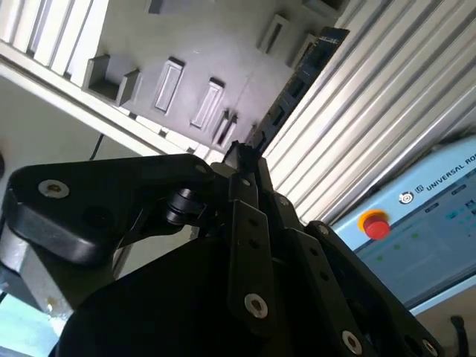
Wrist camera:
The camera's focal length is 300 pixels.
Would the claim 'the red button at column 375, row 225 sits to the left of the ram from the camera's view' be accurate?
no
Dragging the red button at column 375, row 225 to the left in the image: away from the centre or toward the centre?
toward the centre
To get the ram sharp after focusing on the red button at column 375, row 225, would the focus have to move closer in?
yes
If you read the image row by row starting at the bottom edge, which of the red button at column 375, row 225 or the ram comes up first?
the red button
